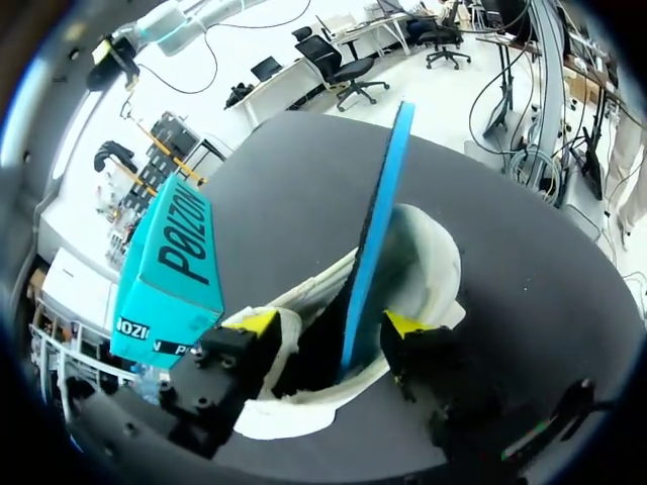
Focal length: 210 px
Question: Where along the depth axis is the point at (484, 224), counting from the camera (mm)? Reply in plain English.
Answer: Its depth is about 181 millimetres.

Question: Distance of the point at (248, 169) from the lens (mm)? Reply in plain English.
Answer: I'd say 538 millimetres.

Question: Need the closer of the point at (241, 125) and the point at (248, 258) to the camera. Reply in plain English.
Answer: I'd say the point at (248, 258).

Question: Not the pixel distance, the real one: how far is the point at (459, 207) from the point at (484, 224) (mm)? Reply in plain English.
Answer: They're about 36 millimetres apart.

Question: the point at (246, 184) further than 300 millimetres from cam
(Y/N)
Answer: Y

